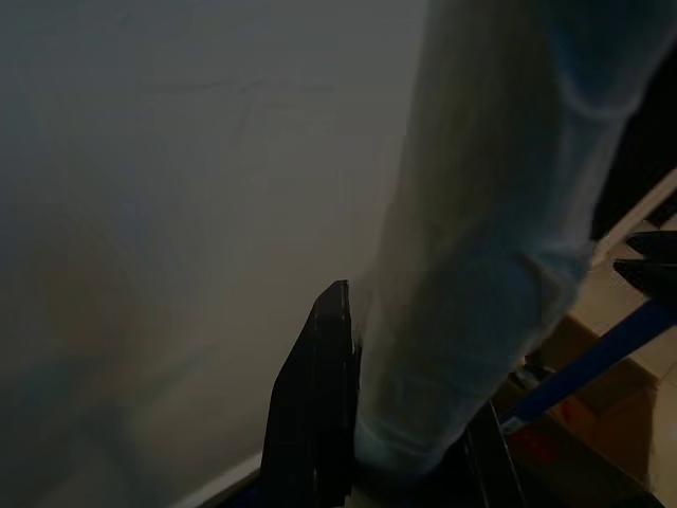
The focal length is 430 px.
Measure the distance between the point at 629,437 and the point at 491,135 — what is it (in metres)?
1.079

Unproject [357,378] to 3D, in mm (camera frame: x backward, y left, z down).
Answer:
(-69, -3, 20)

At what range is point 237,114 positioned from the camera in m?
0.232

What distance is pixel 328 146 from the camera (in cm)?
29.0

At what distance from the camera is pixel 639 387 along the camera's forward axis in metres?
0.915

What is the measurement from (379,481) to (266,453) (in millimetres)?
18

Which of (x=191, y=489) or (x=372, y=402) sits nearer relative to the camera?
(x=372, y=402)

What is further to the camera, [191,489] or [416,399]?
[191,489]

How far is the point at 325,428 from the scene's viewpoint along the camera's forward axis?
6.3cm

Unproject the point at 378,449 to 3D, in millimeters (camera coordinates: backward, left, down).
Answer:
(-62, -6, 28)

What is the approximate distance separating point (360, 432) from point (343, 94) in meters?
0.242

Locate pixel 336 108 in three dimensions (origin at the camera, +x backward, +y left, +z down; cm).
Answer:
(-27.3, 0.1, -9.1)

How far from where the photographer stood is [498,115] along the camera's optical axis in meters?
0.046

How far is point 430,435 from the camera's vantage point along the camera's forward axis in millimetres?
59

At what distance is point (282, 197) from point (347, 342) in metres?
0.228

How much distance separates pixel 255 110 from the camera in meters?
0.238

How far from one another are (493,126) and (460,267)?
1.7 cm

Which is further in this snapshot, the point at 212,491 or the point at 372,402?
the point at 212,491

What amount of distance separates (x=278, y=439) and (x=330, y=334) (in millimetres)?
19

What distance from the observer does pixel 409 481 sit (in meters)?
0.065

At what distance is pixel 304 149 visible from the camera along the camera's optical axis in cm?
27.8
